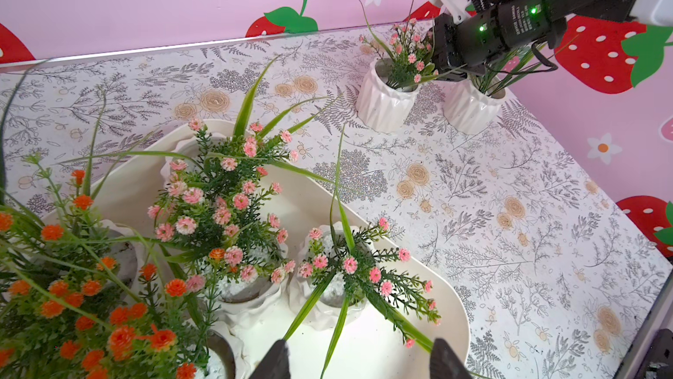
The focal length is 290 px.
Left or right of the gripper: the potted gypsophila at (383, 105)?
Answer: right
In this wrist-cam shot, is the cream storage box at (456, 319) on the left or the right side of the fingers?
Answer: right
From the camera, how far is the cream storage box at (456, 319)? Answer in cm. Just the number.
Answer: 29.8
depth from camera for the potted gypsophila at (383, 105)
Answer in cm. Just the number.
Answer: 44.9
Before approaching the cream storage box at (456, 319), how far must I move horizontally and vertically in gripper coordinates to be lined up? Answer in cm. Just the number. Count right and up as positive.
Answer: [9.4, -16.2]
